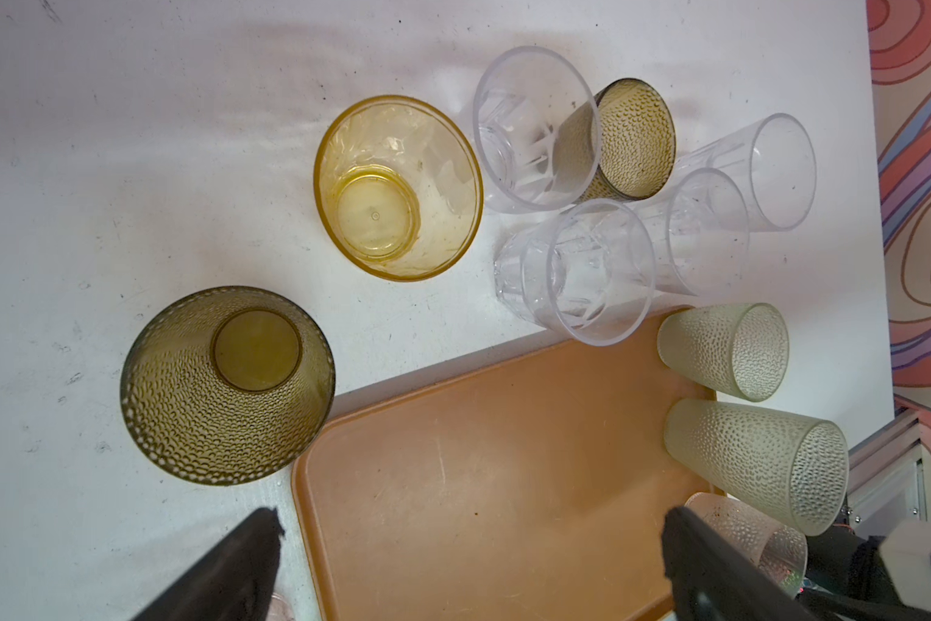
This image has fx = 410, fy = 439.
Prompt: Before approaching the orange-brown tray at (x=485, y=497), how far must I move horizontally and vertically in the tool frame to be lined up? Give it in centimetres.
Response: It's 1.5 centimetres to the right and 18.2 centimetres down in the gripper's frame.

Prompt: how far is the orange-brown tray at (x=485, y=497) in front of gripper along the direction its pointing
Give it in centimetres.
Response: Approximately 15.9 centimetres.

